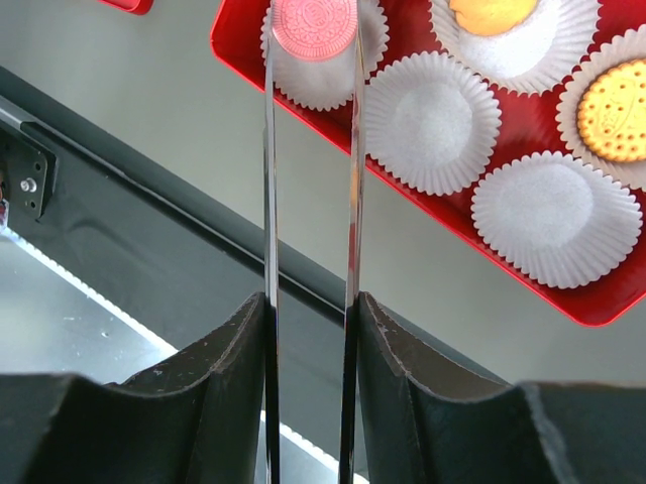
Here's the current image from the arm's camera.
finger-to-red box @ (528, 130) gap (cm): 16
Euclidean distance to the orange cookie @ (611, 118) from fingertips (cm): 18
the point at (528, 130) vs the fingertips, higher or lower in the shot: higher
